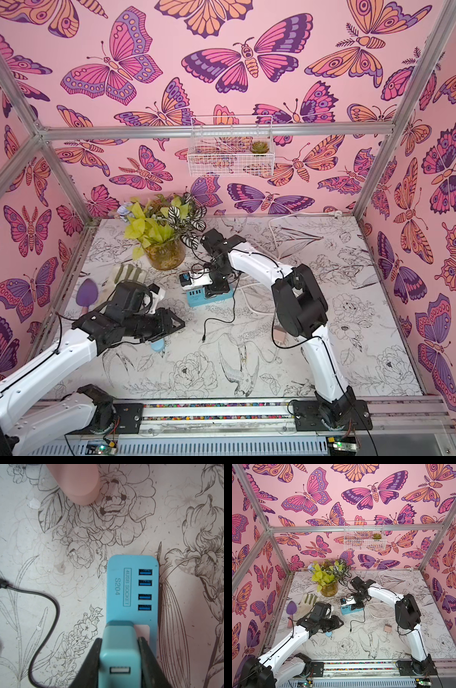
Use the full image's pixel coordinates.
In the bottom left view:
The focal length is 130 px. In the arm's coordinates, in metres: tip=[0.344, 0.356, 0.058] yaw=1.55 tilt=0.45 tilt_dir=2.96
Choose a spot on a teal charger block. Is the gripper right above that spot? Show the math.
Teal charger block: pixel (119, 657)
Going straight down, the gripper lands at: (120, 645)
Offset right in the picture ≈ -0.002 m
Offset up in the picture ≈ 0.006 m (as if seen from straight overhead; perspective puts the point's pixel below the landing spot)
Picture right, in the arm's axes = (cos(yaw), sin(yaw)) = (cos(1.55), sin(1.55)) = (0.021, 1.000)
Picture up, in the arm's axes = (-sin(yaw), cos(yaw)) = (-1.000, 0.021)
Move = offset right × picture right + offset up × picture up = -0.002 × (0.021, 1.000) + 0.006 × (-1.000, 0.021) = (-0.006, -0.002) m
Target = tip + move = (0.344, 0.356) + (-0.006, -0.002) = (0.338, 0.354) m
Length of the move = √((-0.006)² + (-0.002)²) = 0.006 m
Lined up (within 0.02 m)? 0.006 < 0.02, so yes
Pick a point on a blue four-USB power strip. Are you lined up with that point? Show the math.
Blue four-USB power strip: pixel (117, 590)
Going straight down, the gripper lands at: (120, 645)
Offset right in the picture ≈ -0.001 m
Offset up in the picture ≈ 0.037 m
Picture right, in the arm's axes = (cos(yaw), sin(yaw)) = (cos(1.55), sin(1.55)) = (0.021, 1.000)
Picture up, in the arm's axes = (-sin(yaw), cos(yaw)) = (-1.000, 0.021)
Move = offset right × picture right + offset up × picture up = -0.001 × (0.021, 1.000) + 0.037 × (-1.000, 0.021) = (-0.037, 0.000) m
Target = tip + move = (0.344, 0.356) + (-0.037, 0.000) = (0.307, 0.356) m
Length of the move = √((-0.037)² + 0.000²) = 0.037 m
Lined up (within 0.02 m)? 0.037 ≥ 0.02, so no
